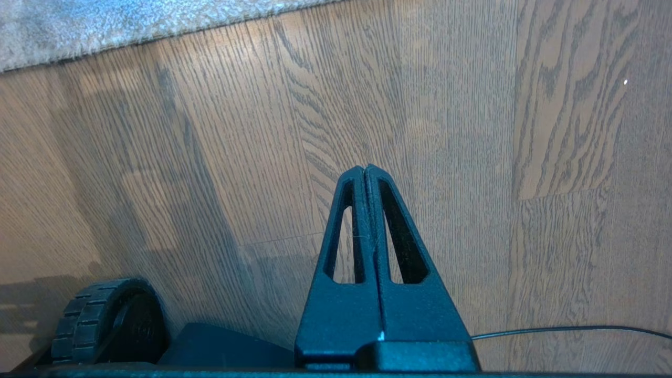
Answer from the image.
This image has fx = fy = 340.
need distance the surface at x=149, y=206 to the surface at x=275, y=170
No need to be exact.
Best guess: 0.18 m.
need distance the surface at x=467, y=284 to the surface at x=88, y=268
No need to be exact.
Best guess: 0.55 m.
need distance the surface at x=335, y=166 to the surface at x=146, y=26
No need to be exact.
Best guess: 0.25 m.
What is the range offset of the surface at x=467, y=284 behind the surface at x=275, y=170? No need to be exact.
0.07 m more distance.
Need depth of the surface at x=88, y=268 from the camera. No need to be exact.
Roughly 0.49 m.
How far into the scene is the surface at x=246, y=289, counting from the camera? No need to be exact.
It's roughly 0.50 m from the lens.
